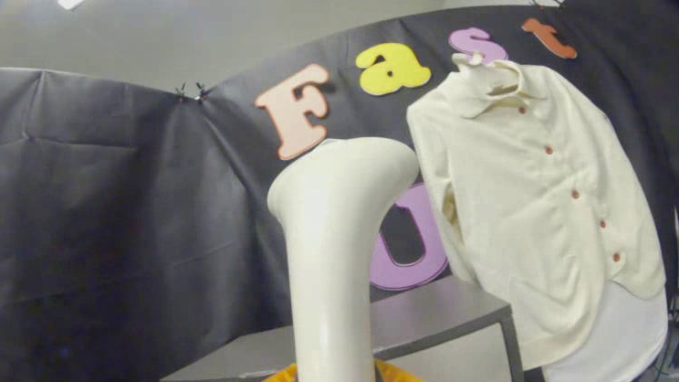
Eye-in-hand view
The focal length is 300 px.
Q: Pixel (276, 320) — depth? Tell me briefly.
A: 72.2 cm or so.
Q: Need the farther of pixel (512, 333) and pixel (586, 196) from the camera. Tell me briefly.
A: pixel (586, 196)
Q: Tell me if pixel (206, 43) is nearer to the camera than 70 cm. Answer yes or no.
A: No.
Q: please estimate depth for pixel (275, 85)
Tell me briefly.
A: The camera is 98.7 cm from pixel (275, 85).
Q: Estimate the camera's range to pixel (472, 72). Tell me briefly.
A: Close to 54.4 cm.
